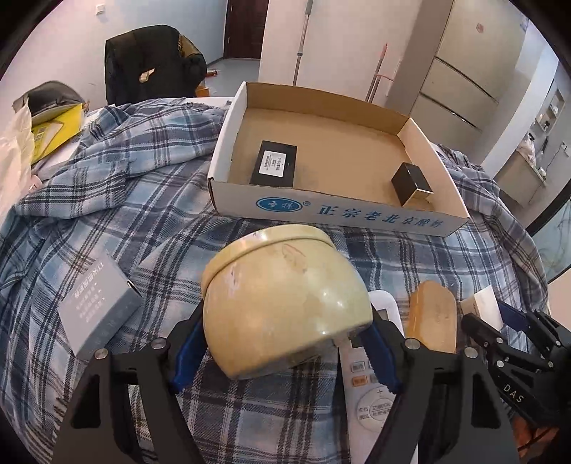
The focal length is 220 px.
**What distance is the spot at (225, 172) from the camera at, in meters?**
Around 0.167 m.

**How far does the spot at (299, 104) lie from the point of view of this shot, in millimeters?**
Around 243 mm.

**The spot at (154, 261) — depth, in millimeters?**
Around 126 mm.

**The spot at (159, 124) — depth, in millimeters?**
Around 191 mm.

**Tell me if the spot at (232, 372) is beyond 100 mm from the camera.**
No.

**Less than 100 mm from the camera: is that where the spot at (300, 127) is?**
No.

